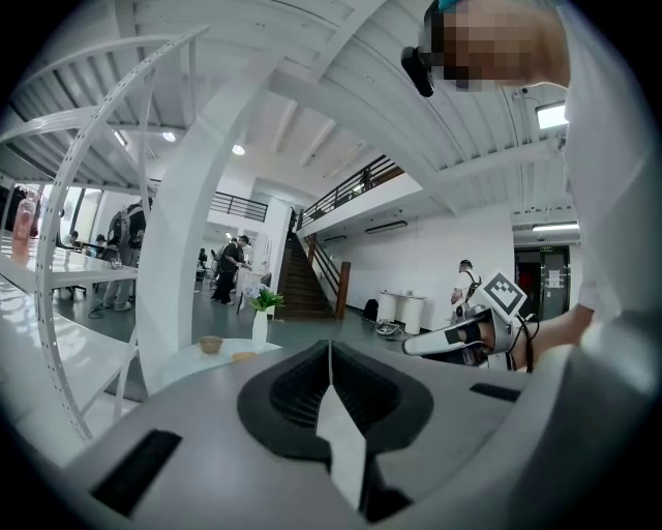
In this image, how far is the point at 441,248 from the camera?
267.0 centimetres

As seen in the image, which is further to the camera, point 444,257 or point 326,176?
point 326,176

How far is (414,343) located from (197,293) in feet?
13.642

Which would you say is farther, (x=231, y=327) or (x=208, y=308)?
(x=208, y=308)

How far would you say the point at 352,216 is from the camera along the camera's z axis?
3.339 metres

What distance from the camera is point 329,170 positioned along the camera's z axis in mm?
5426

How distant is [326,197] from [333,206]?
21.38 inches

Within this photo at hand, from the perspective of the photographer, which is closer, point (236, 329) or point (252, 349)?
point (252, 349)

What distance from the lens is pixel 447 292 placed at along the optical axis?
96.78 inches

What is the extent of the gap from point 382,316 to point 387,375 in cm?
350.0

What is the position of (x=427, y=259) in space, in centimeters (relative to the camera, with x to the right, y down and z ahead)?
(196.0, -13.3, 286.7)

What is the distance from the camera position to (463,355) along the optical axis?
6.50 inches

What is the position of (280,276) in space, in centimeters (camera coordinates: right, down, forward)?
(-84.4, 18.8, 257.4)

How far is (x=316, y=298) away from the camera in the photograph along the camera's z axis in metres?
3.405

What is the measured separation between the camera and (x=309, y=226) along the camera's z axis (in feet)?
16.225

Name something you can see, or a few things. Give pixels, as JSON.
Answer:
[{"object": "container", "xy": [245, 357]}]

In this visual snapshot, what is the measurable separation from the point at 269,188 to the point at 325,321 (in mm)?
4941

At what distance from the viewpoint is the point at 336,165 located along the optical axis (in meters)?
5.112
